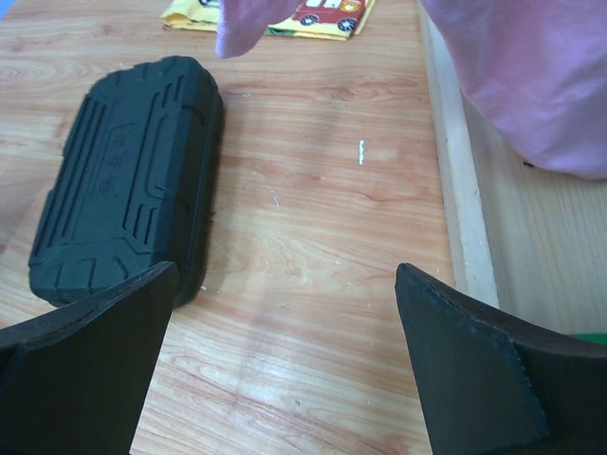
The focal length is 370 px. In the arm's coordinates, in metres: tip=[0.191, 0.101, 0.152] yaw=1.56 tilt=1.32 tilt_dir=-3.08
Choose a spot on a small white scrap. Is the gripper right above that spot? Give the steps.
Small white scrap: at (361, 142)
Where the gripper would land: (343, 332)
Gap right in the image ≈ 0.025 m
Gap up in the image ≈ 0.169 m
Image right, in the arm's axes = (cos(yaw), sin(yaw)) = (cos(1.56), sin(1.56)) = (0.011, 1.000)
Image up, in the arm's axes = (-sin(yaw), cos(yaw)) = (-1.000, 0.011)
Move = gap right × image right + gap up × image up = 0.025 × (0.011, 1.000) + 0.169 × (-1.000, 0.011) = (-0.169, 0.027) m
New position = tip + move = (0.191, 0.101) + (-0.169, 0.027) = (0.022, 0.128) m
Distance to move = √((-0.169)² + 0.027²) = 0.171 m
Lined up (within 0.02 m)? 0.171 ≥ 0.02, so no
